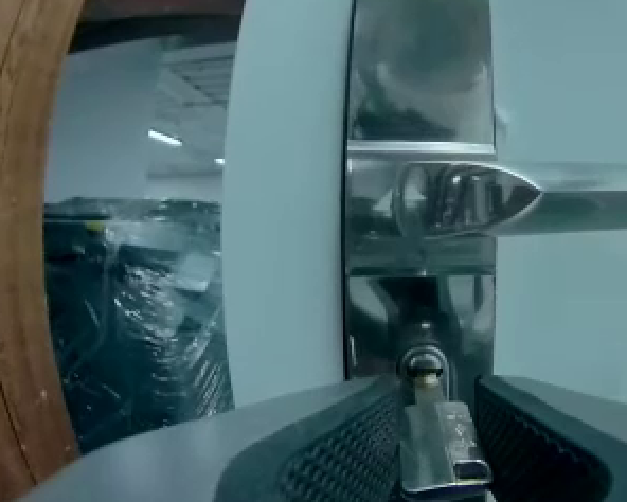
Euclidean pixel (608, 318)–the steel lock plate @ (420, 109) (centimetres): 14
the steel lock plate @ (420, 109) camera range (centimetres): 12
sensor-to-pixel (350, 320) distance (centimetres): 14
